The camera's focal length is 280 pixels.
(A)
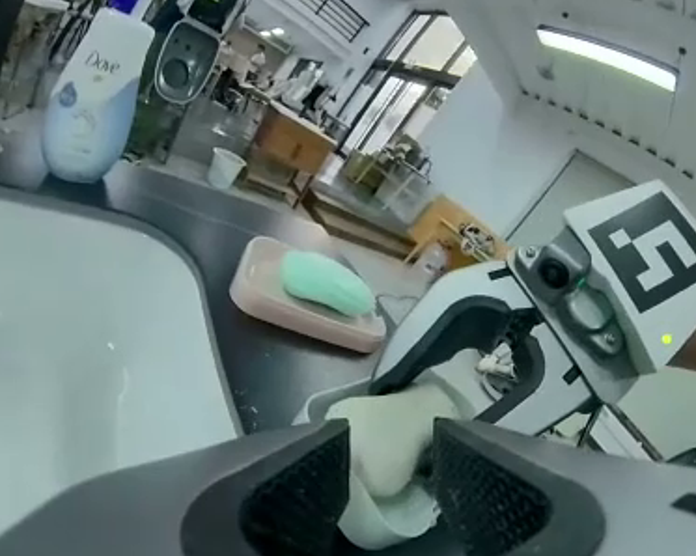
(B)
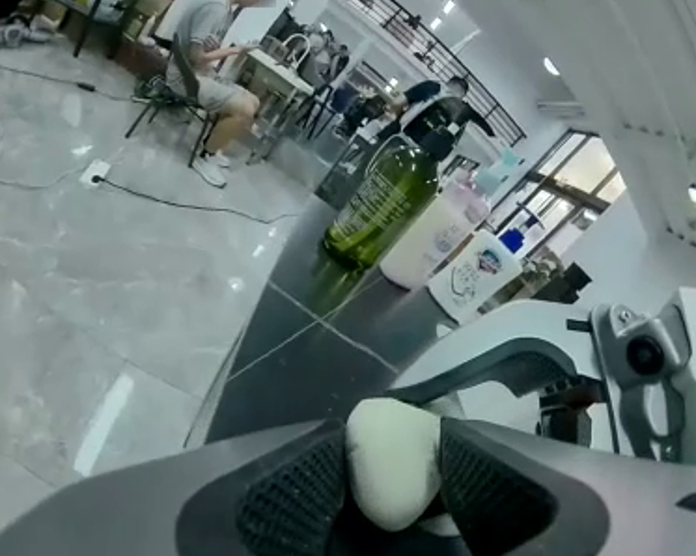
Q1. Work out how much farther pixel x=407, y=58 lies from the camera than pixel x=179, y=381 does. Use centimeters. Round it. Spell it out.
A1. five hundred thirty centimetres

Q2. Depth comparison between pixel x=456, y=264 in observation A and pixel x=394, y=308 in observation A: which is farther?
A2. pixel x=456, y=264 in observation A

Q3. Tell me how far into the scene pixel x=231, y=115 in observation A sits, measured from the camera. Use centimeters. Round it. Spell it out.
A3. three hundred forty centimetres

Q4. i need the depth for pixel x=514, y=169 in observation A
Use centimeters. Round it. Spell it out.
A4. three hundred twenty-nine centimetres

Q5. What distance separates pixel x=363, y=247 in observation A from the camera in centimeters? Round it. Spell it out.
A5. three hundred two centimetres

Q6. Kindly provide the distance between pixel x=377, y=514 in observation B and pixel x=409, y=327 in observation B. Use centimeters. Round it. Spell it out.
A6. twenty centimetres

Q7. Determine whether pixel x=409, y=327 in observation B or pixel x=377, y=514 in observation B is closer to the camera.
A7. pixel x=377, y=514 in observation B

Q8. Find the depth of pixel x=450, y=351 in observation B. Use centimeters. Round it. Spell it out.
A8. thirteen centimetres

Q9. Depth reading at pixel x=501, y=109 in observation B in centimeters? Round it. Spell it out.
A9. six hundred forty-six centimetres

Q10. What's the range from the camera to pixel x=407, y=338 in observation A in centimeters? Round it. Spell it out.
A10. sixteen centimetres

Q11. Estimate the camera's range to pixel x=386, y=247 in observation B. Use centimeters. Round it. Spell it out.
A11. twenty-seven centimetres

